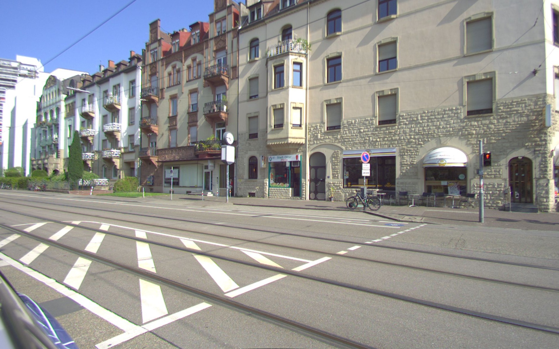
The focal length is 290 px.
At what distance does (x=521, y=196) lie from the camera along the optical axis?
15.3 metres

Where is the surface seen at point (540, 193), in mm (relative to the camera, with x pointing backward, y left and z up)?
(-14570, -13298, -959)

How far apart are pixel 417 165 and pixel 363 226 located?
30.1ft

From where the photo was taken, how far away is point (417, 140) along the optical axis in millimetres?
17935

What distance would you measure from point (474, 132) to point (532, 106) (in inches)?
106

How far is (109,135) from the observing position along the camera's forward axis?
4014 cm

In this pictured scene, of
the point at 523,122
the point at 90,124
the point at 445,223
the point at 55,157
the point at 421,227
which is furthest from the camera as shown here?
the point at 55,157

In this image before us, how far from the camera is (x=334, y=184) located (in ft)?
68.7

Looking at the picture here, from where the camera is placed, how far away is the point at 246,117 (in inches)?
1029

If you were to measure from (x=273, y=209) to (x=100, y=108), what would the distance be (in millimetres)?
37926

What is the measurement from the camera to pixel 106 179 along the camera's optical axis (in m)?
41.5

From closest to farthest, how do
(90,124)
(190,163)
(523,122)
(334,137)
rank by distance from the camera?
(523,122) → (334,137) → (190,163) → (90,124)

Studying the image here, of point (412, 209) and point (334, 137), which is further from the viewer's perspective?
point (334, 137)

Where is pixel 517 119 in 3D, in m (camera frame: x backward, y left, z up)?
(-15.18, -12.64, 2.74)

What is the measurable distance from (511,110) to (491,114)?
0.86 meters

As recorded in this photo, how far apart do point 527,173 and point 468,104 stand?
4.60m

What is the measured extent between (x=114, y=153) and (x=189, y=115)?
14.6 metres

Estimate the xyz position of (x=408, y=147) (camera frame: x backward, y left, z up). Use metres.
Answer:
(-18.24, -8.34, 1.63)

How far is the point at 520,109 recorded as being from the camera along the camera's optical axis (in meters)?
15.1

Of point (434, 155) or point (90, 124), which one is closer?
point (434, 155)

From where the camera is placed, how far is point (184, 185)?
102 feet

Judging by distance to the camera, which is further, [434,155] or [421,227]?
[434,155]

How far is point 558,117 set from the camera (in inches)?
586
